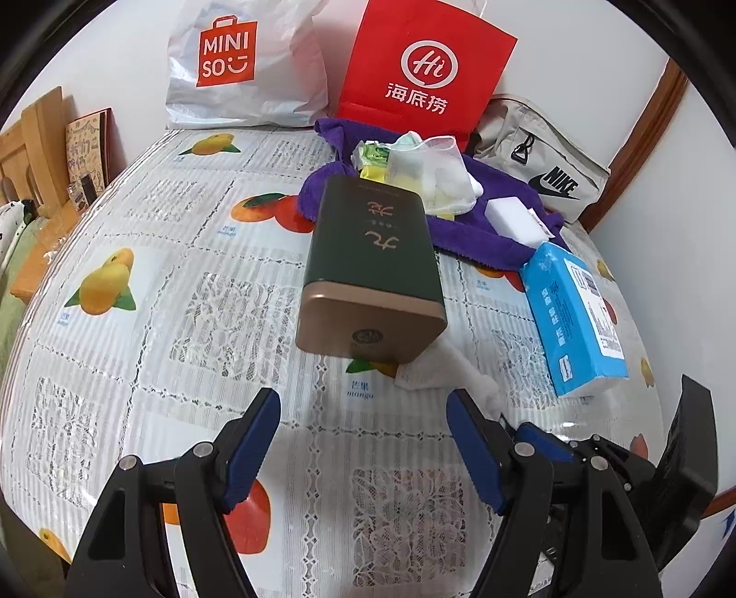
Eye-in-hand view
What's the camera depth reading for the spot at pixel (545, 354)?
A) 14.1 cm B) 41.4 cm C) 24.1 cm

C)

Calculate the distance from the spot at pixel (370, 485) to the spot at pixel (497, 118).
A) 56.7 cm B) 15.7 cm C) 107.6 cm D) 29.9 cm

A)

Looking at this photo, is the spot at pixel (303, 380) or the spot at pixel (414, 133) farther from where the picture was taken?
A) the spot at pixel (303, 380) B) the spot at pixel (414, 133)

B)

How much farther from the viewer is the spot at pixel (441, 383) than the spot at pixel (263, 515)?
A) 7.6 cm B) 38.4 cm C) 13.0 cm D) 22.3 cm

A)

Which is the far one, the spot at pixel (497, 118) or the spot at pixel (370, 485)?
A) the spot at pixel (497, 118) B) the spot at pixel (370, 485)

A)

